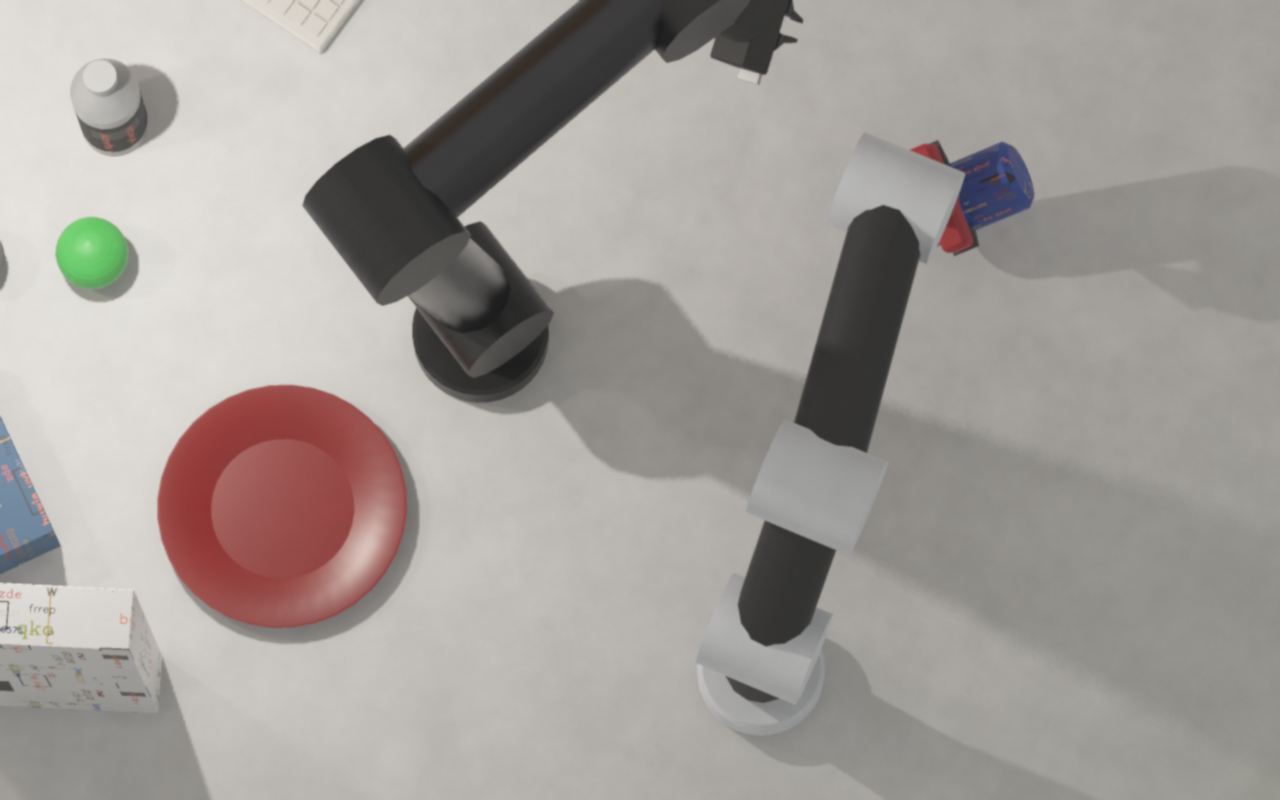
- Depth reading at the bottle at (109,107) in metres?
- About 4.82 metres
- How far off is the plate at (281,506) from whoever took this picture in metres?
- About 4.84 metres
- Can you tell how far pixel (34,638) is from the camera in metres?
- About 4.53 metres
- Guess how far the ball at (91,252) is from the lens. Give it in metres.
- About 4.84 metres
- Pixel (292,13): more than 2.5 metres from the lens or not?
- Yes
- Find the depth of pixel (742,346). Give it in metres.
- About 4.89 metres
- the depth at pixel (201,639) in metres?
- About 4.82 metres
- What distance separates pixel (384,186) from the camera in metres?
- About 4.30 metres
